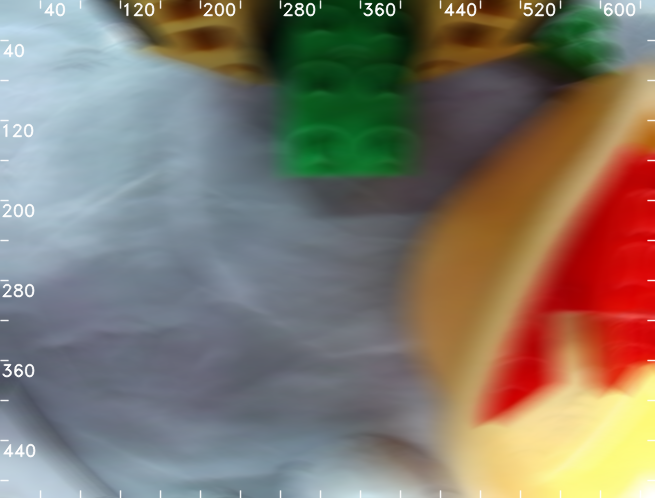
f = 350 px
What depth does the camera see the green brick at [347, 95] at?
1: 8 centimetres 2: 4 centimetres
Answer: 1
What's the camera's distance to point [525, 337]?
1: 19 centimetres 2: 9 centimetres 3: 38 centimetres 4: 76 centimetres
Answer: 2
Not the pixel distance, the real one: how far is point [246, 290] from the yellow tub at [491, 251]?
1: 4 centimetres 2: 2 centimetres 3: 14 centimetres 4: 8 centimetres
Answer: 4
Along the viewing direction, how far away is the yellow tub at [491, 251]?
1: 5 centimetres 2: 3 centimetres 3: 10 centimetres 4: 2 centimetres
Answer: 1
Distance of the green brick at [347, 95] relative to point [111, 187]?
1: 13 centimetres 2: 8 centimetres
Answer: 2
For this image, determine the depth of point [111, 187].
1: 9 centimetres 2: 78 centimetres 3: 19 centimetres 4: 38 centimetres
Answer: 1
